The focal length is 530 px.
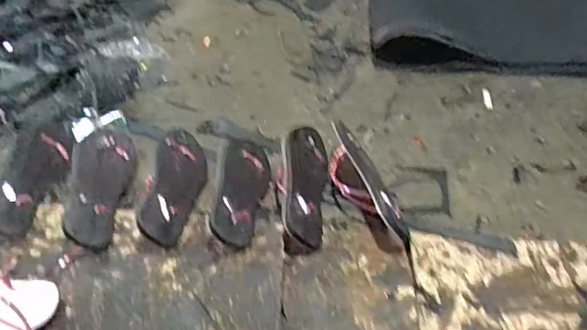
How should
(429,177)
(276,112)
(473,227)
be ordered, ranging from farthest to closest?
(276,112)
(429,177)
(473,227)

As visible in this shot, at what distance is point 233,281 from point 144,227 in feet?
0.49

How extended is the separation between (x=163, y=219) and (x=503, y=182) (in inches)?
21.20

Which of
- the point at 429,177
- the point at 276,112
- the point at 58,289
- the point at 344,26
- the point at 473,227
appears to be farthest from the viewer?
the point at 344,26

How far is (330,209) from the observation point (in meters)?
0.82

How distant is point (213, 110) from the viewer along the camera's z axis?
3.390ft

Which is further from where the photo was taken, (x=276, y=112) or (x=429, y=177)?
(x=276, y=112)

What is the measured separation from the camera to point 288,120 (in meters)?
1.00

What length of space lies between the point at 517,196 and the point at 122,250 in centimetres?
60.5

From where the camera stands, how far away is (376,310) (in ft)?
2.23

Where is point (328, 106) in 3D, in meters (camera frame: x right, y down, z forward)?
(0.067, -0.113, 1.022)

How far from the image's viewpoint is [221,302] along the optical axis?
2.229 feet

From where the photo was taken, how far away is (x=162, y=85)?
3.456 ft

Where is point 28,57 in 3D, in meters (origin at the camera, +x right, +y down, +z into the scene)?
(-0.557, -0.226, 1.116)

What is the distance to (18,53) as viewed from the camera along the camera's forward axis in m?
1.12

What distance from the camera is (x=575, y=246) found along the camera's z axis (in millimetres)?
746

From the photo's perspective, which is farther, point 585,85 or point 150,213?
point 585,85

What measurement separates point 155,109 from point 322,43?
0.40 metres

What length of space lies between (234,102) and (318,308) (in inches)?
19.73

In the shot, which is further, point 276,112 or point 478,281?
point 276,112

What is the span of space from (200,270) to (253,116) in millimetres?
394

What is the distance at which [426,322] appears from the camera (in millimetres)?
665

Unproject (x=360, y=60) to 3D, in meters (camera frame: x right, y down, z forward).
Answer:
(0.143, -0.223, 1.133)
